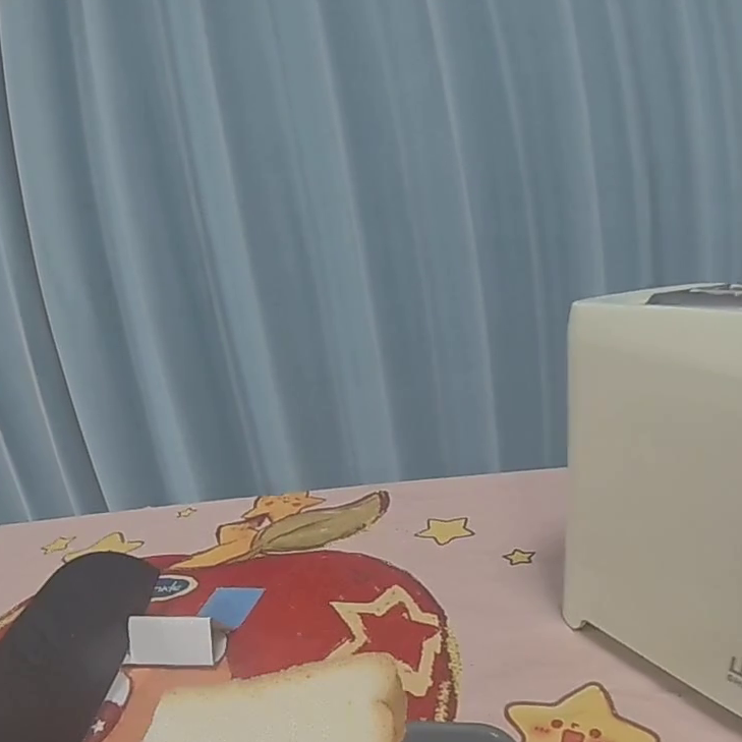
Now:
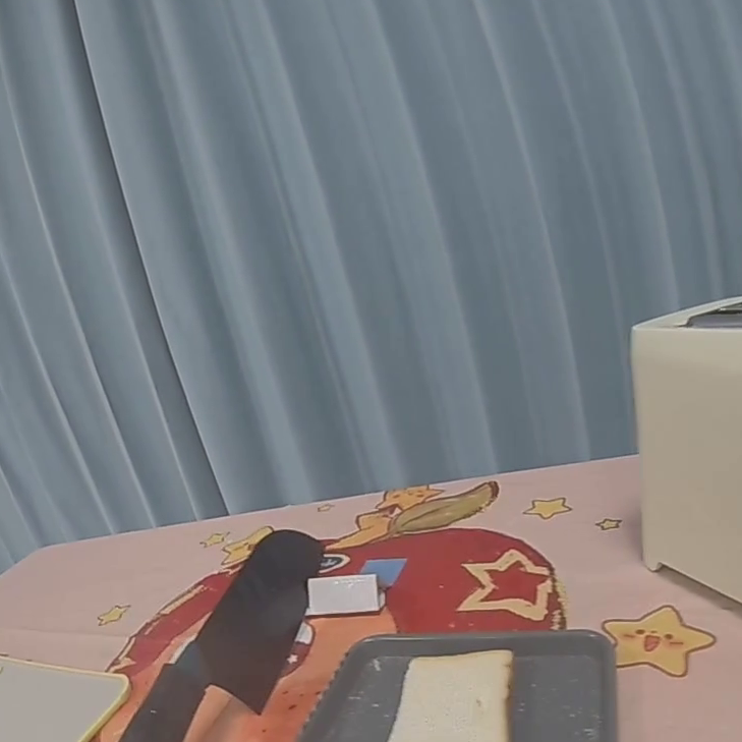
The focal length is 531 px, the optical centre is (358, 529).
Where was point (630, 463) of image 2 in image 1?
[553, 478]
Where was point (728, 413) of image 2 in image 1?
[705, 432]
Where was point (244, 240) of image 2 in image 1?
[140, 206]
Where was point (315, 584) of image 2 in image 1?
[137, 624]
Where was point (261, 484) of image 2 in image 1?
[143, 479]
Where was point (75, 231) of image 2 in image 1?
out of view
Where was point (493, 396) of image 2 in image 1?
[399, 394]
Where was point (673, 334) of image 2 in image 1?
[630, 313]
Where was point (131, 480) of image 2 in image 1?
[6, 467]
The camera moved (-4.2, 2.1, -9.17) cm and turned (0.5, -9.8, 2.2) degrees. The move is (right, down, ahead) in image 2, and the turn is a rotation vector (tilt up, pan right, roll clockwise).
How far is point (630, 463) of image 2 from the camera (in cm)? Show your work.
In image 1: (553, 478)
Lens distortion: too large to triangulate
Estimated depth ≈ 50.0 cm
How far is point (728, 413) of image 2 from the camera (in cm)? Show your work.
In image 1: (705, 432)
Lens distortion: too large to triangulate
Estimated depth ≈ 23.2 cm
